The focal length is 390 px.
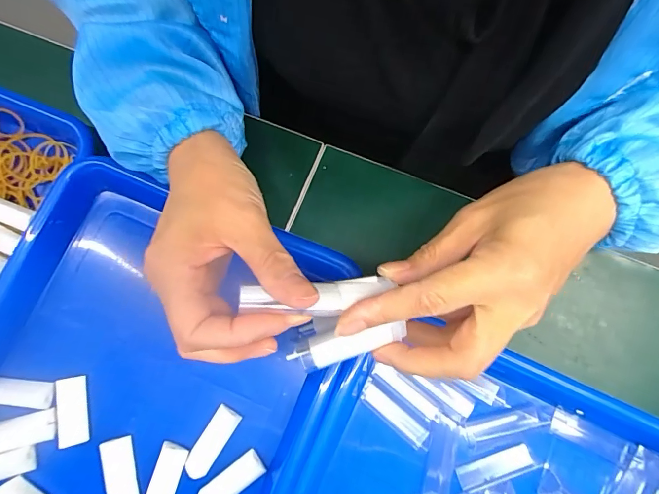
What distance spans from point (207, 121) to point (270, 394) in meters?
0.195

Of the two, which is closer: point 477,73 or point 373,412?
point 477,73

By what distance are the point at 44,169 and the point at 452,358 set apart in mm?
338

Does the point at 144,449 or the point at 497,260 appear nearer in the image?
the point at 497,260

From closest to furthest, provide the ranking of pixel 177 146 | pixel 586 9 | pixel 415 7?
pixel 586 9 → pixel 415 7 → pixel 177 146

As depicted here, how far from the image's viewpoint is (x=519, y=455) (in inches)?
10.80

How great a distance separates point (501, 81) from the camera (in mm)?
179

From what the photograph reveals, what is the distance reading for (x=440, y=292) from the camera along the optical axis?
0.187 meters

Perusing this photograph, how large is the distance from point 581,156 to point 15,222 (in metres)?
0.409

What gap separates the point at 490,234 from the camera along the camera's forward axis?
0.678 ft

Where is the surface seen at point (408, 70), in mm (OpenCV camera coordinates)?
(40, -90, 201)

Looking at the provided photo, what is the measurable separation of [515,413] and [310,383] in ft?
0.486

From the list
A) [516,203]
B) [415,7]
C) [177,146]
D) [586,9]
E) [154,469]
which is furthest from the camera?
[154,469]

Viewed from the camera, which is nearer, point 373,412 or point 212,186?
point 212,186

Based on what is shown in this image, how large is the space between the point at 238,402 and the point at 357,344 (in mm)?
119

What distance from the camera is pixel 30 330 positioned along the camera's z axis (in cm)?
28.6

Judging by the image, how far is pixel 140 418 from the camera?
280mm

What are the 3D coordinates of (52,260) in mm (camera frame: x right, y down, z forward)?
(-213, 10, 296)

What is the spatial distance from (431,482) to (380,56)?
10.89 inches

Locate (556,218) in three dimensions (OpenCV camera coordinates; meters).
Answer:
(0.112, -0.014, 0.196)

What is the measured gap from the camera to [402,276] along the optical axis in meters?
0.217

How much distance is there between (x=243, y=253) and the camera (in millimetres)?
204

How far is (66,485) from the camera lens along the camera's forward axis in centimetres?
27.0
